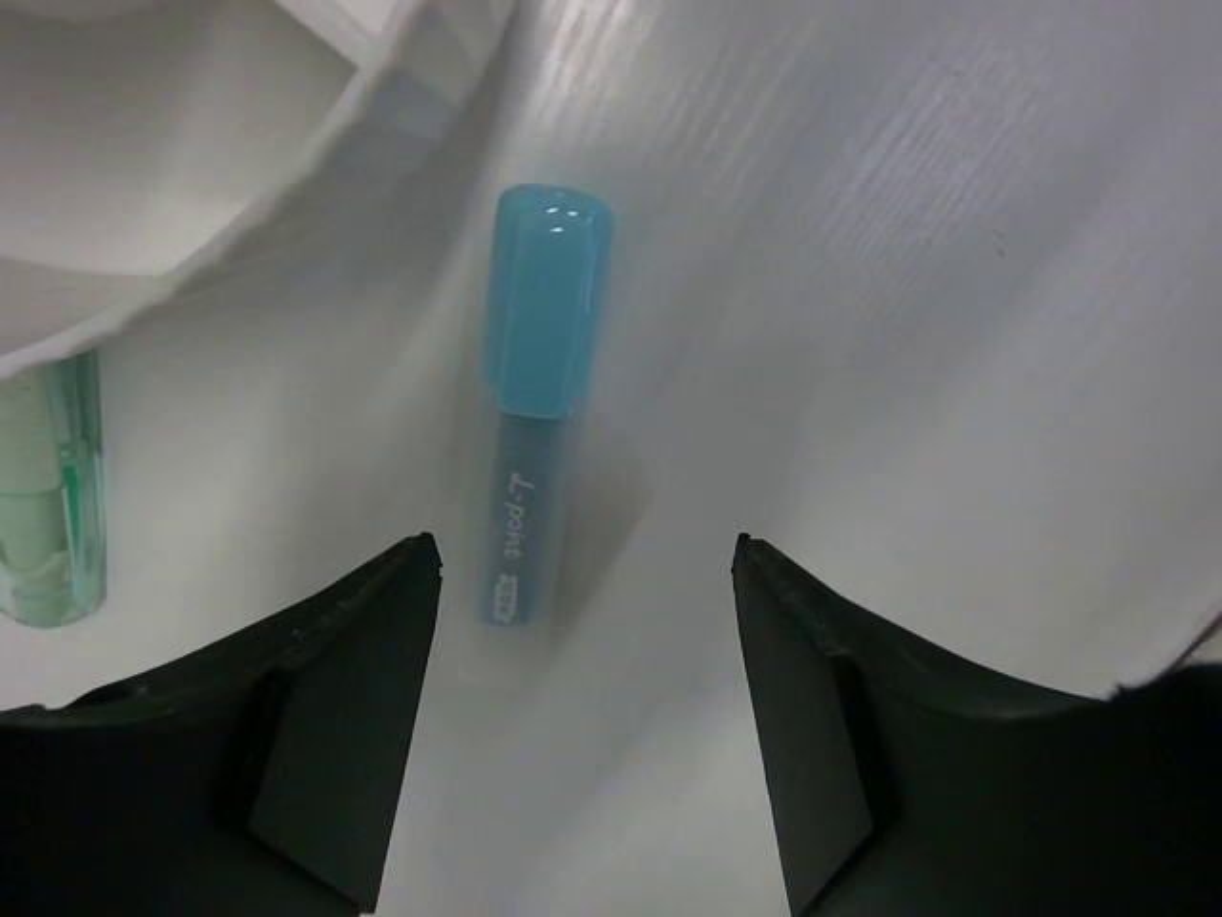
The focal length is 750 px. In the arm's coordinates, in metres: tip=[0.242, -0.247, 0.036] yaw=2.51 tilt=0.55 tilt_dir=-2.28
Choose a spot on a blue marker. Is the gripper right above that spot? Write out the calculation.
Blue marker: at (554, 230)
Going straight down, the gripper lands at: (583, 495)
Gap right in the image ≈ -0.004 m
Gap up in the image ≈ 0.061 m
Image right, in the arm's axes = (cos(yaw), sin(yaw)) = (cos(2.51), sin(2.51)) = (-0.807, 0.590)
Image up, in the arm's axes = (-sin(yaw), cos(yaw)) = (-0.590, -0.807)
Move = gap right × image right + gap up × image up = -0.004 × (-0.807, 0.590) + 0.061 × (-0.590, -0.807) = (-0.033, -0.052) m
Goal = tip + move = (0.242, -0.247) + (-0.033, -0.052) = (0.209, -0.299) m
Distance to move = √((-0.033)² + (-0.052)²) = 0.062 m
Lined up (within 0.02 m)? 0.062 ≥ 0.02, so no
